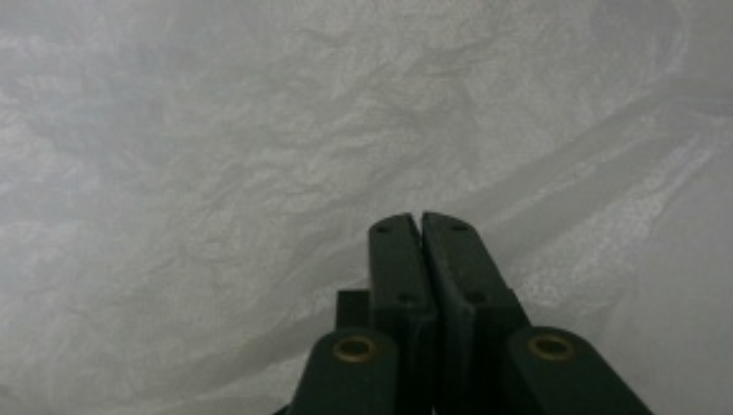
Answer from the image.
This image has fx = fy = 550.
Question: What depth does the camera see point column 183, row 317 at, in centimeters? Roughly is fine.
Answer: 12 cm

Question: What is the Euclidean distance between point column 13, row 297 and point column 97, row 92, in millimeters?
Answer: 58 mm

